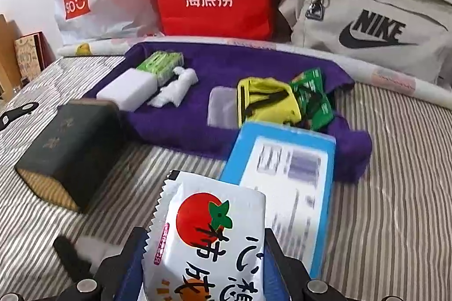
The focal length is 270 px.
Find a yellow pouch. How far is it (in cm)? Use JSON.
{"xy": [263, 100], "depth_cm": 32.3}
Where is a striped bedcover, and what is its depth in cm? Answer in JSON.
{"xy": [414, 232], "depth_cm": 21.0}
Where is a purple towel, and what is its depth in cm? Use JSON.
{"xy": [180, 127], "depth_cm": 28.9}
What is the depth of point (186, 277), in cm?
9.7
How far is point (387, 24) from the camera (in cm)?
31.9
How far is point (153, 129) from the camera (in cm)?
30.1
